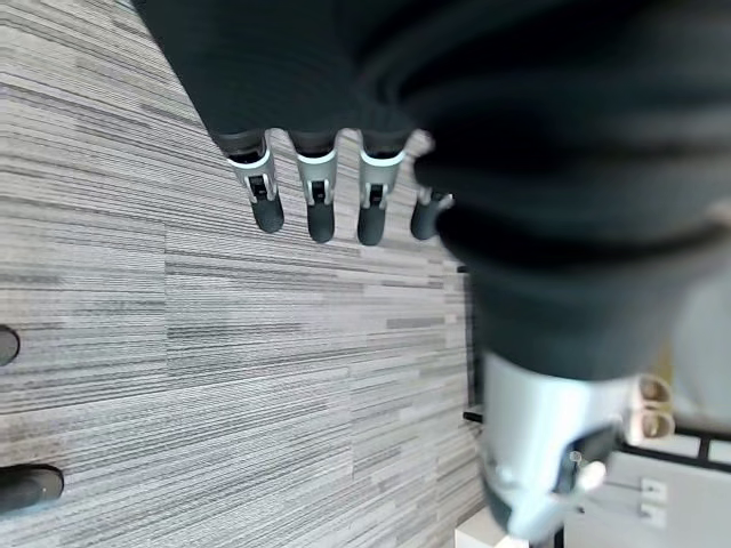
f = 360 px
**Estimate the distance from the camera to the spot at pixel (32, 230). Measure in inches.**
Roughly 19.3 inches

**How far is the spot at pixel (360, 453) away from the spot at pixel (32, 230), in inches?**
Roughly 31.7 inches

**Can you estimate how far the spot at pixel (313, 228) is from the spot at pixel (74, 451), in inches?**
Roughly 23.6 inches

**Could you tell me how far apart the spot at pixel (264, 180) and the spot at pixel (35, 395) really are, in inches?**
Roughly 23.0 inches

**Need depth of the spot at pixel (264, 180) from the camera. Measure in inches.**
Roughly 5.4 inches

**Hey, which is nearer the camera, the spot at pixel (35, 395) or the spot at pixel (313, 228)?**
The spot at pixel (313, 228)

